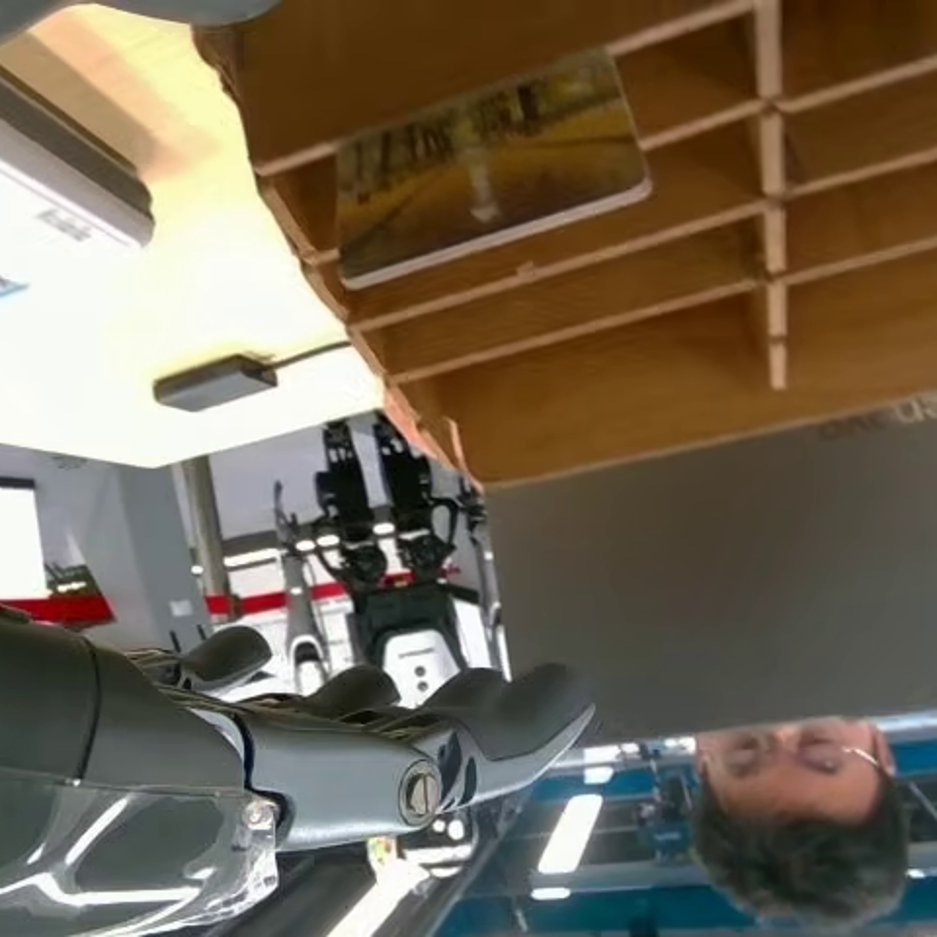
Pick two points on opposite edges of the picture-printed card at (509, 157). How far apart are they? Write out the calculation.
True span ≈ 5.4 cm
Edge pixels: (333, 213), (631, 119)
Span in the image = √((631 - 333)² + (213 - 119)²) = 312 px
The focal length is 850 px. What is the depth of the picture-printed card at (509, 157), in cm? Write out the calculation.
Depth = focal length · true span / span in the image = 850 · 5.4 / 312 = 14.7 cm
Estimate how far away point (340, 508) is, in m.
2.524
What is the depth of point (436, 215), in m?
0.148
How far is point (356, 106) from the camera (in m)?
0.165
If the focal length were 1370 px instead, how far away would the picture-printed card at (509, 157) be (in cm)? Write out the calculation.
Depth = focal length · true span / span in the image = 1370 · 5.4 / 312 = 23.7 cm
